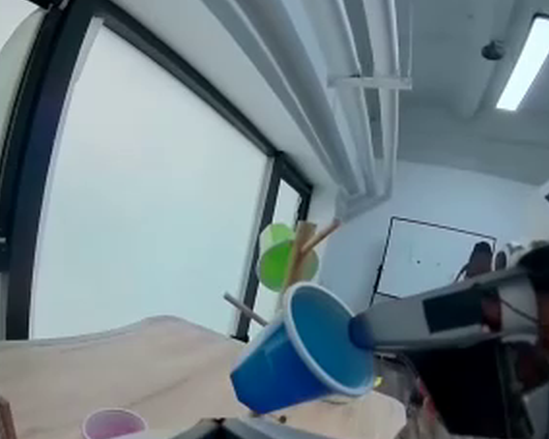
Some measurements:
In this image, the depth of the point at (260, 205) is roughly 2.204 meters.
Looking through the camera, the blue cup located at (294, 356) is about 0.144 meters away.
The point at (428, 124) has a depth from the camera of 3.531 meters.
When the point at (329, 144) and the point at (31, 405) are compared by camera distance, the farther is the point at (329, 144).
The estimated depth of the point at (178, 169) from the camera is 1.377 meters.
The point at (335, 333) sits 0.182 meters from the camera.
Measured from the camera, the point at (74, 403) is 0.332 meters away.
